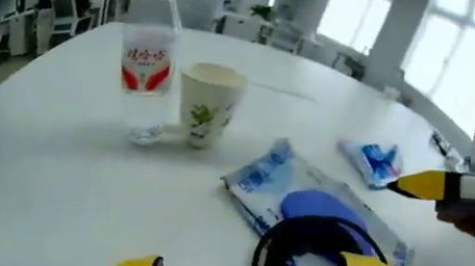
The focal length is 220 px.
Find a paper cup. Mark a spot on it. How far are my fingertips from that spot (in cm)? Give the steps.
Where the fingertips would meet: at (237, 249), depth ≈ 12.4 cm
Paper cup: at (213, 87), depth ≈ 19.4 cm
Forward = object depth − fingertip depth = 19.4 − 12.4 = 7.0 cm
Right of the fingertips ≈ -2.4 cm
Down from the fingertips ≈ -12.1 cm
Distance = √(forward² + right² + down²) = √(7.0² + (-2.4)² + (-12.1)²) = 14.2 cm
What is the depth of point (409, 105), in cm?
201.6
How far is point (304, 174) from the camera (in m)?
0.247
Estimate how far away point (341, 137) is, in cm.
39.1
